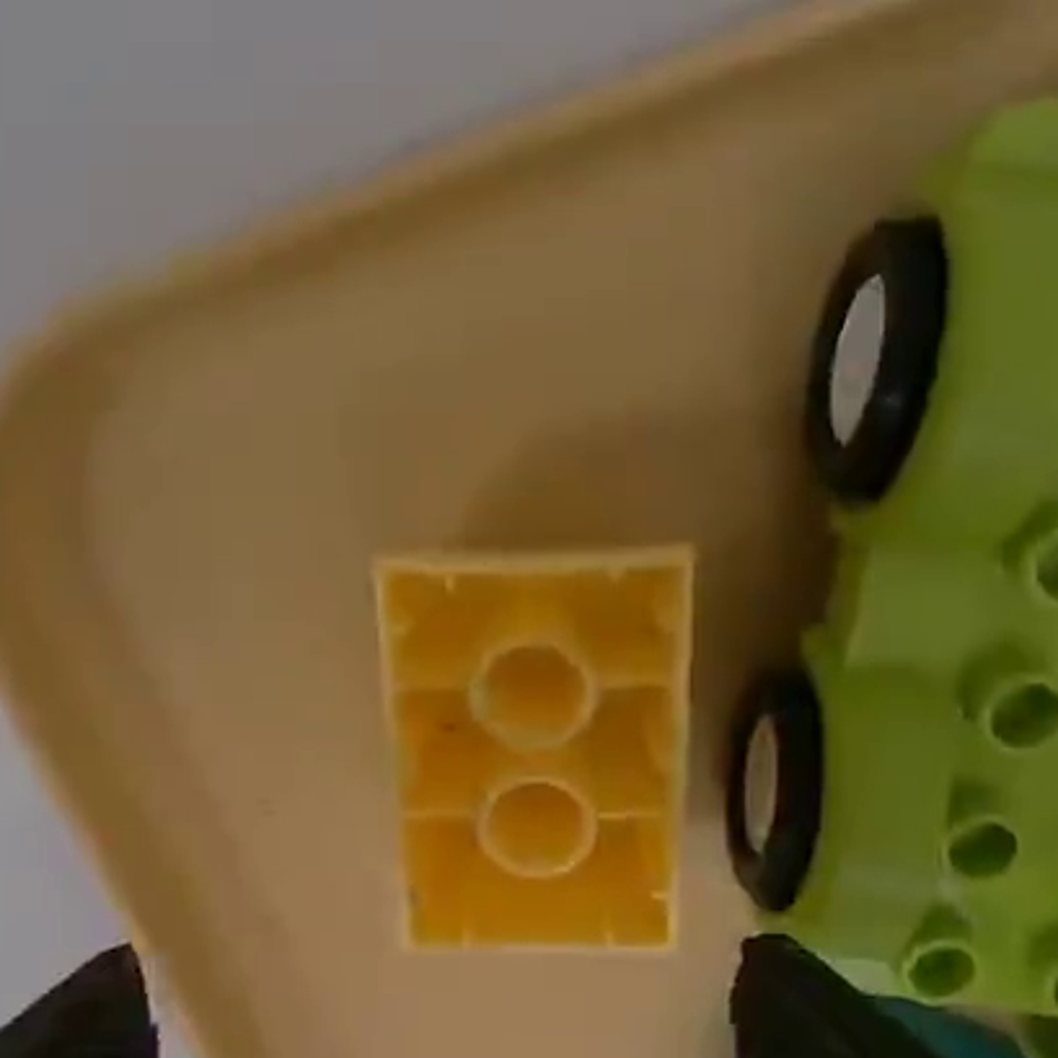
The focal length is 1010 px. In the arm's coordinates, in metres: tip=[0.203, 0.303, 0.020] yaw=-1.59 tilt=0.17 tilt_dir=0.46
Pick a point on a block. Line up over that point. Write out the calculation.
Block: pixel (536, 666)
Spot straight below the gripper: (460, 878)
Error right in the picture ≈ 0.009 m
Error up in the picture ≈ 0.025 m
Picture right, in the arm's axes = (cos(yaw), sin(yaw)) = (cos(-1.59), sin(-1.59)) = (-0.019, -1.000)
Picture up, in the arm's axes = (-sin(yaw), cos(yaw)) = (1.000, -0.019)
Move = error right * picture right + error up * picture up = 0.009 * (-0.019, -1.000) + 0.025 * (1.000, -0.019) = (0.025, -0.009) m
New position = tip + move = (0.203, 0.303) + (0.025, -0.009) = (0.228, 0.294) m
Length of the move = sqrt(0.025^2 + (-0.009)^2) = 0.027 m
Lined up before the move (within 0.02 m)? 0.027 >= 0.02, so no
